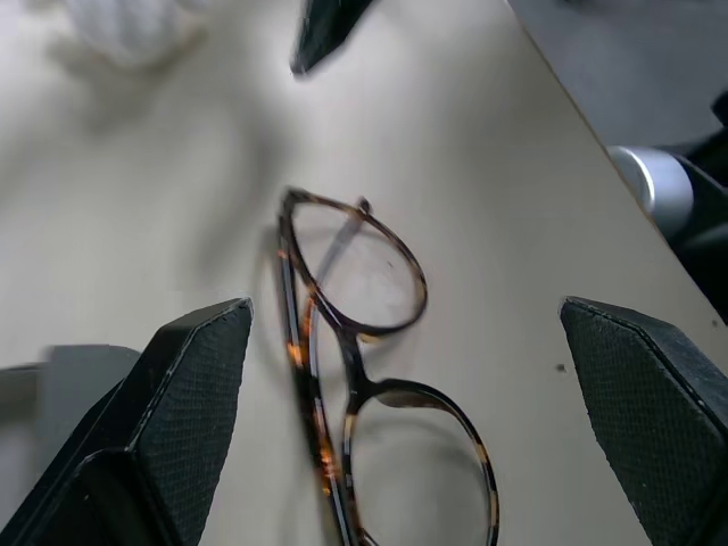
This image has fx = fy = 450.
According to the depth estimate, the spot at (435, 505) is 12.1 cm from the camera.
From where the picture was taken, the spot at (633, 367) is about 7.6 cm away.
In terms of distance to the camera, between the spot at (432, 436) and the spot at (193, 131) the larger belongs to the spot at (193, 131).
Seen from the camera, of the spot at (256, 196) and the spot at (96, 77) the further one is the spot at (96, 77).
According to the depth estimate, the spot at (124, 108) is 19.2 cm from the camera.
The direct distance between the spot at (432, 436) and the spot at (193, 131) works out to 15.1 cm.
